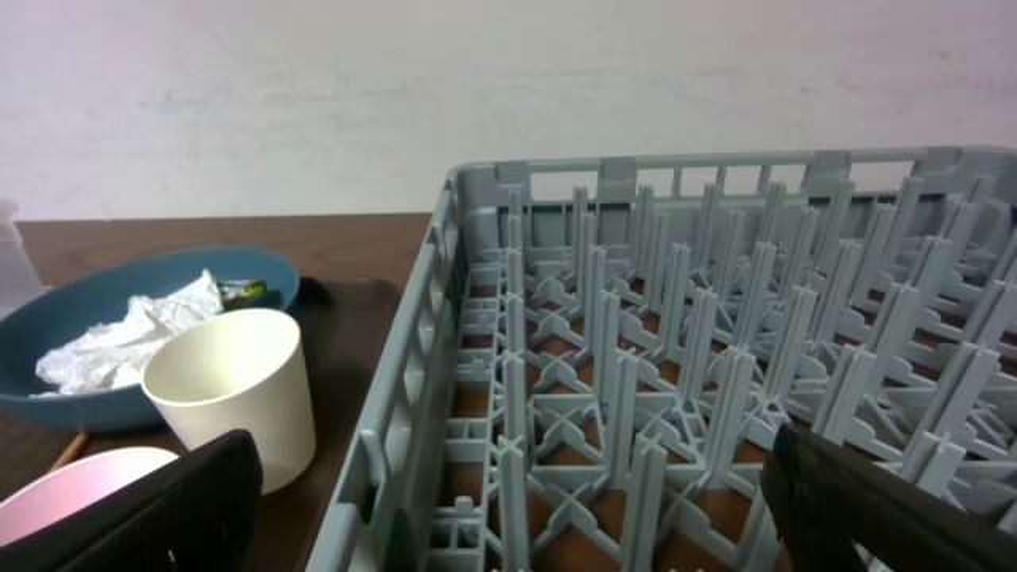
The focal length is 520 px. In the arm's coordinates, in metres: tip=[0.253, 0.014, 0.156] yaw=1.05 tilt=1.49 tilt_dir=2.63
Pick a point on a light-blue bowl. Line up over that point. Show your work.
Light-blue bowl: at (54, 318)
Going straight down, the gripper lands: below the image
Gap right in the image: about -0.344 m
Gap up in the image: about 0.250 m
Image right, in the arm's axes = (cos(yaw), sin(yaw)) = (cos(1.05), sin(1.05)) = (0.498, 0.867)
Image up, in the arm's axes = (-sin(yaw), cos(yaw)) = (-0.867, 0.498)
Move = gap right * image right + gap up * image up = -0.344 * (0.498, 0.867) + 0.250 * (-0.867, 0.498) = (-0.388, -0.174) m
Target = tip + move = (0.253, 0.014) + (-0.388, -0.174) = (-0.135, -0.160) m
Length of the move = sqrt((-0.388)^2 + (-0.174)^2) = 0.425 m
Already lined up (within 0.02 m)? 0.425 >= 0.02, so no
